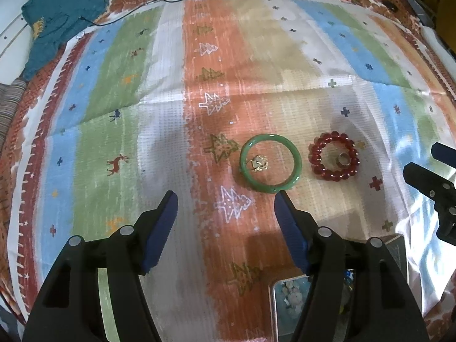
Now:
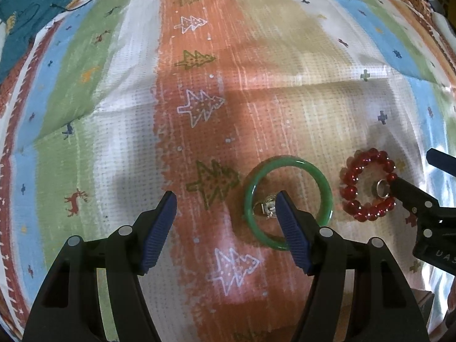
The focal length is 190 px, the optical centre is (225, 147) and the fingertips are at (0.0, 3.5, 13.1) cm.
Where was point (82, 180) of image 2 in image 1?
[126, 148]
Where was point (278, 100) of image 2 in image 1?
[264, 100]
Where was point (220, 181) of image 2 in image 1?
[226, 147]
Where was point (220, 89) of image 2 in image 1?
[227, 93]
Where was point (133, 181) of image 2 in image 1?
[167, 146]
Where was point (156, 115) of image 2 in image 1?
[185, 107]
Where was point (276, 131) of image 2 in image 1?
[262, 119]
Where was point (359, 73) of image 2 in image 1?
[327, 82]
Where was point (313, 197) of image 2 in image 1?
[288, 161]
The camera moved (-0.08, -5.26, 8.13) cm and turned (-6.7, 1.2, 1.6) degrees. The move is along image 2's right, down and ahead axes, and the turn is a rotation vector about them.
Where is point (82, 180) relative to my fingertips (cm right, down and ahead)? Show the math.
Same point in image 1: (126, 148)
Lens distortion: too large to triangulate
Depth ≈ 13.9 cm
Right of the camera ≈ -13.4 cm
Down from the camera ≈ 3.1 cm
From the fingertips = (right, down, depth) − fingertips = (-13.4, 3.1, 13.9) − (0.0, 3.5, 13.1) = (-13.4, -0.4, 0.8) cm
Would closing now pinch that exact spot? no
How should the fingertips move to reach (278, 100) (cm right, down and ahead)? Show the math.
Same point in image 1: (264, 100)
Lens distortion: small
Without the rotation = (264, 100) rotated by (6.7, -1.2, -1.6) degrees = (260, 75)
Disparity in y = 75 − 100 = -25 px
Pixels from centre = 75 − 147 = -72 px
Depth = (focal length × move down − pixels from centre × move ahead) / disparity = (190 × (-5.26) − (-72) × 8.13) / (-25) = (-999.4 − (-585.36)) / (-25) = -414.04 / (-25) = 16.6 cm
Right of the camera ≈ 4.8 cm
Down from the camera ≈ -4.3 cm
From the fingertips = (right, down, depth) − fingertips = (4.8, -4.3, 16.6) − (0.0, 3.5, 13.1) = (4.8, -7.8, 3.5) cm
Would closing now pinch that exact spot? no
